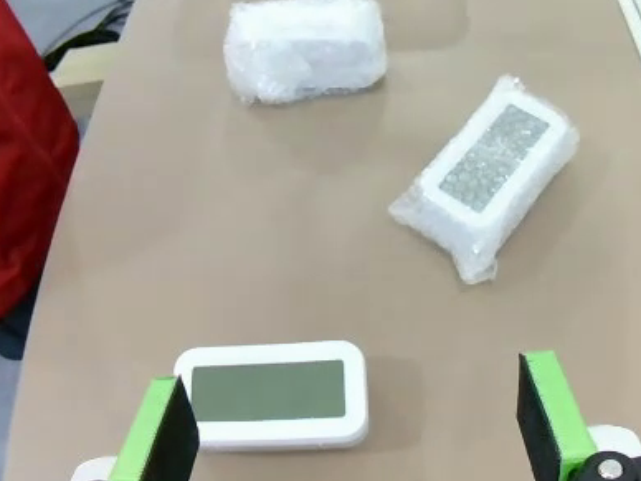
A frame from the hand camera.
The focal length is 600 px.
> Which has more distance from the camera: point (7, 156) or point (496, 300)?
point (7, 156)
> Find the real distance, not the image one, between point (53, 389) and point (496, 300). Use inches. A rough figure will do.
15
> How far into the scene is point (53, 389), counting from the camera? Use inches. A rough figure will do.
19
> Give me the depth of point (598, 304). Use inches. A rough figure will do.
18
